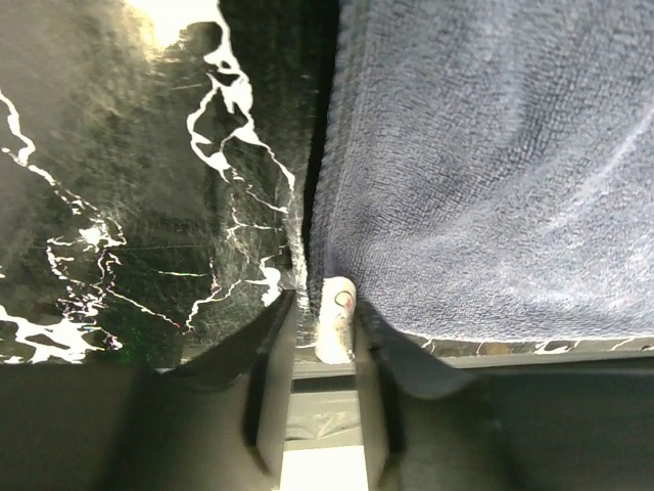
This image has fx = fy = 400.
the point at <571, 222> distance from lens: 13cm
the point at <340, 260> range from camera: 14cm
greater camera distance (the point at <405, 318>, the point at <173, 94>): the point at <405, 318>
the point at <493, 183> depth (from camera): 11cm
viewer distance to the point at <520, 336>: 18cm
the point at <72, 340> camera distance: 17cm
